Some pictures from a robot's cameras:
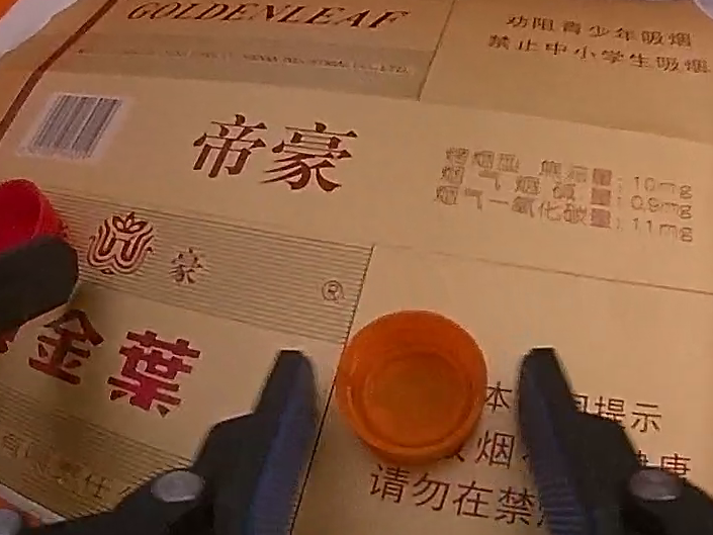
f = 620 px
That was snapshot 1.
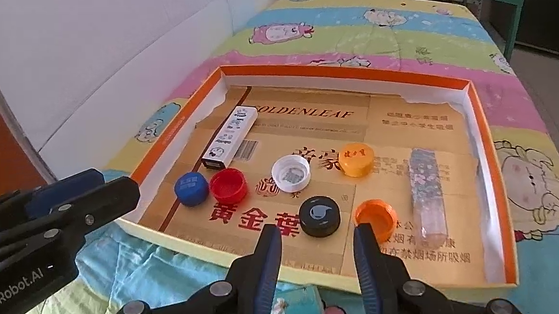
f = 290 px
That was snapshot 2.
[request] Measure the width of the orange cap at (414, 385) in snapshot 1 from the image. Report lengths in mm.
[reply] Just about 31 mm.
